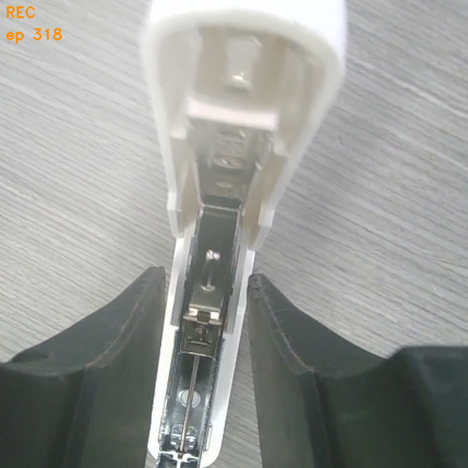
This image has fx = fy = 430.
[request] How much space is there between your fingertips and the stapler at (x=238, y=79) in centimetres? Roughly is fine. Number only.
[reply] 9
